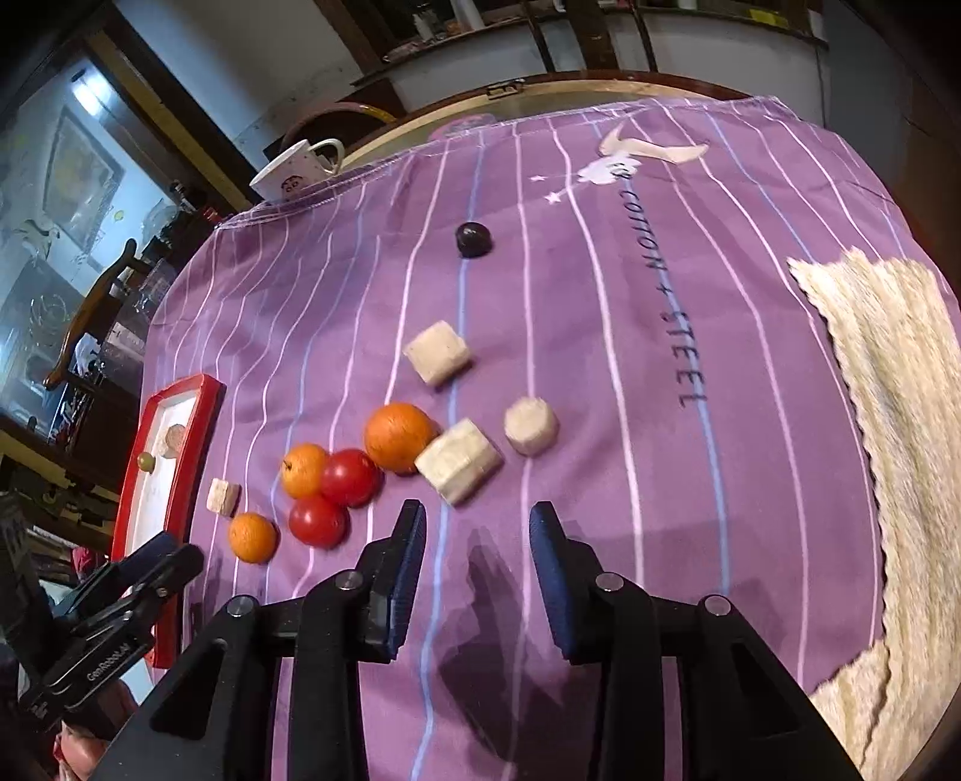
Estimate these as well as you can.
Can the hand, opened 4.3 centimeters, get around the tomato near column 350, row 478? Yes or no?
Yes
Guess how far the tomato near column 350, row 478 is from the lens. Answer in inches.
7.1 inches
